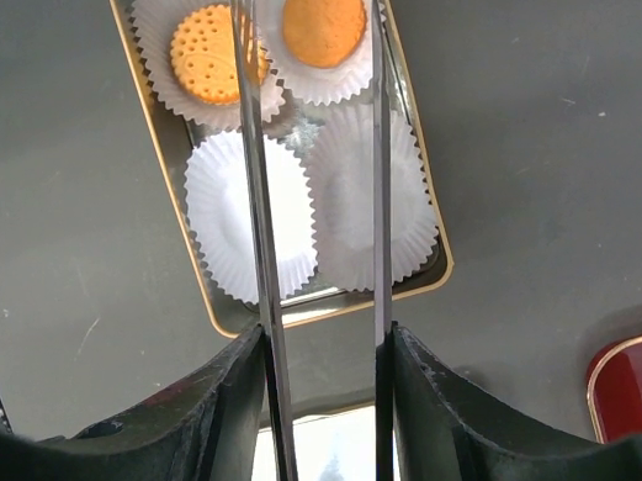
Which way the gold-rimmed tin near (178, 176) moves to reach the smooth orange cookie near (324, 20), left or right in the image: right.
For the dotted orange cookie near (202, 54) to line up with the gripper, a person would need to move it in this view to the right.
